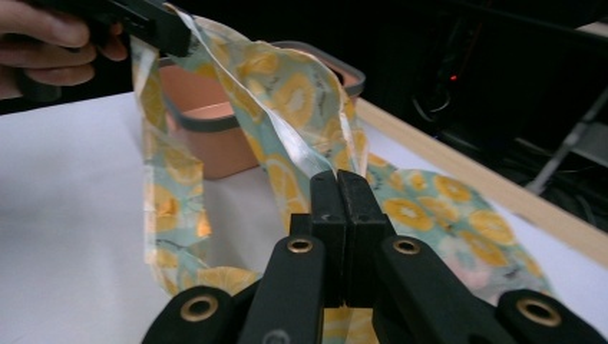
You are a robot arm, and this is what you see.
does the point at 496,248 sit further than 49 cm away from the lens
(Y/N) N
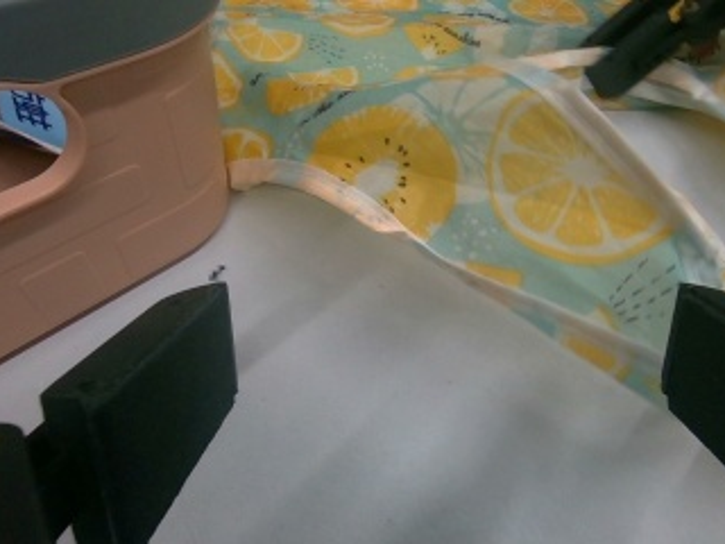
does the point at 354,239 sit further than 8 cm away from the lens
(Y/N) Y
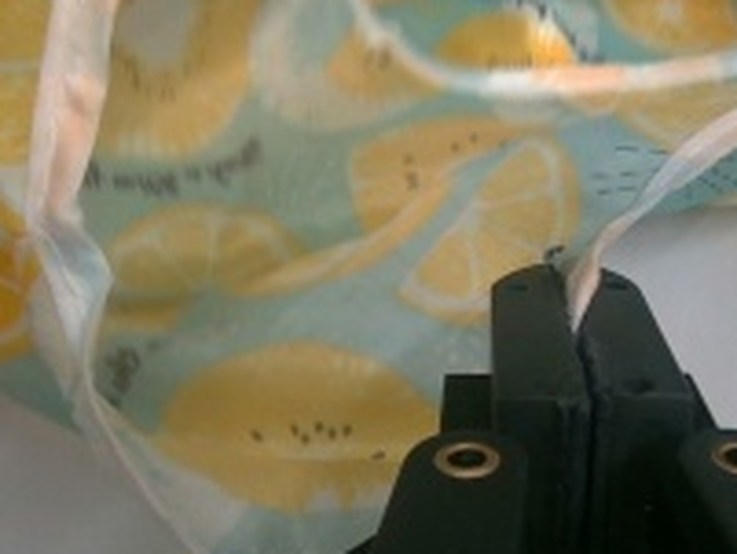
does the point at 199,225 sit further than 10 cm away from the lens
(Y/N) Y
